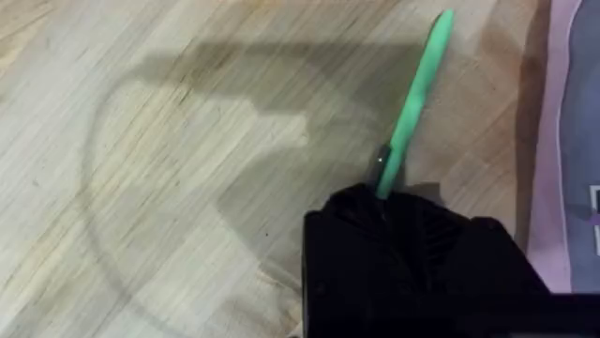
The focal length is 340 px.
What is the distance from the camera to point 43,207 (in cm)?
20.3

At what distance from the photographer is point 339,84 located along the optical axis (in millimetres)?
200

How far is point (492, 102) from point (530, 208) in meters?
0.073

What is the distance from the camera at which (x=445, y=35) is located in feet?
0.630

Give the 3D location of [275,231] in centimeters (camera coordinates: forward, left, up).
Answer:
(21.2, 1.4, -3.7)

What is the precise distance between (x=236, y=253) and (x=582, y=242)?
7.44 inches

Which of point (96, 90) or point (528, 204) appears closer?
point (96, 90)

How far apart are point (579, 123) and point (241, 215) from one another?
19.0cm

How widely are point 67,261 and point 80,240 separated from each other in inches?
0.63

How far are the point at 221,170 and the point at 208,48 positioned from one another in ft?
0.230

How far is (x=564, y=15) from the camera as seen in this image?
18.5 cm

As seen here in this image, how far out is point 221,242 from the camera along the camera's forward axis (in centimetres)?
21.2

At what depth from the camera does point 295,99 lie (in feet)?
0.657

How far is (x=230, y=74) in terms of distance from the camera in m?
0.197

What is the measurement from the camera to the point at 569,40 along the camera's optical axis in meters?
0.181

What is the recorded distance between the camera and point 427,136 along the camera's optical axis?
0.207 metres

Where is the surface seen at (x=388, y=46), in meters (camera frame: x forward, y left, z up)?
(0.198, -0.053, 0.073)

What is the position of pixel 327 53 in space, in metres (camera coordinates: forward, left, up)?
(0.197, -0.018, 0.069)

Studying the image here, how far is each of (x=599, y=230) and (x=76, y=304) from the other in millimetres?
297
